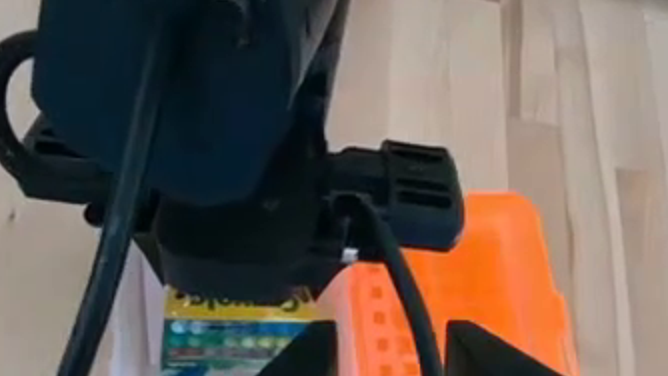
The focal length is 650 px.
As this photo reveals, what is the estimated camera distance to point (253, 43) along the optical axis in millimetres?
143

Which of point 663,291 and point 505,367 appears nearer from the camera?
point 505,367

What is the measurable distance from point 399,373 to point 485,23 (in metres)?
0.30

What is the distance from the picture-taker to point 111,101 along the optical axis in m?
0.15

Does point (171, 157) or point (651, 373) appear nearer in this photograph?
point (171, 157)

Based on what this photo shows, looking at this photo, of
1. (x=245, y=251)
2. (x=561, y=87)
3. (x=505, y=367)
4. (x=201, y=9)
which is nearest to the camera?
(x=505, y=367)

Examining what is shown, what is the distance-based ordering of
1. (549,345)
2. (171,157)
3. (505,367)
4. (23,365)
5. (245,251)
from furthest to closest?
1. (549,345)
2. (23,365)
3. (245,251)
4. (171,157)
5. (505,367)

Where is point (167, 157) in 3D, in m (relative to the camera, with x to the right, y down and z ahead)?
(-0.042, -0.008, 0.162)

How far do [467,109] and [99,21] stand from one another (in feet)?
1.28

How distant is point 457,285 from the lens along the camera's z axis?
436 millimetres

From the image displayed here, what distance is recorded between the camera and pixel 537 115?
51.9cm

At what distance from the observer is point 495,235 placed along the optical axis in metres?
0.46

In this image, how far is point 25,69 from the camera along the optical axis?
1.384 ft

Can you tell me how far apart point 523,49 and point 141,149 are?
0.45m

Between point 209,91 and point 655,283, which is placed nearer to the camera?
point 209,91

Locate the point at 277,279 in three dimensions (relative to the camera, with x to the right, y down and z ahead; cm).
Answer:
(-1.9, 3.0, 20.9)

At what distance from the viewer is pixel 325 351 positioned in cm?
9.2

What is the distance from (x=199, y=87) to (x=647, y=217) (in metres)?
0.46

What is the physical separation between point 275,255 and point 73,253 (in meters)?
0.23

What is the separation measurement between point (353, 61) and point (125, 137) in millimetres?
348

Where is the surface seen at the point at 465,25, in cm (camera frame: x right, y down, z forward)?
(10.5, -13.0, 53.4)

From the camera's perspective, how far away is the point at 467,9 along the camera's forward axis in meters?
0.54

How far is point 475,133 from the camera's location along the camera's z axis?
1.626ft
